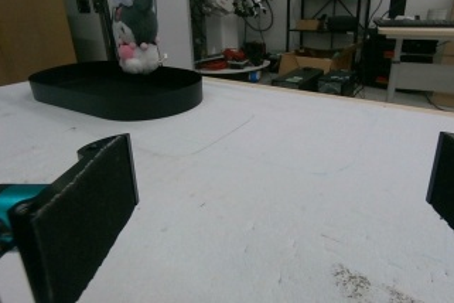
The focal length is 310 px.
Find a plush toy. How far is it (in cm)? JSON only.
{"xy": [135, 17], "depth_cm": 43.5}
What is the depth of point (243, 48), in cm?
329.1
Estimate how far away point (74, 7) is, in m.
2.038
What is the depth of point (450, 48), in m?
2.012
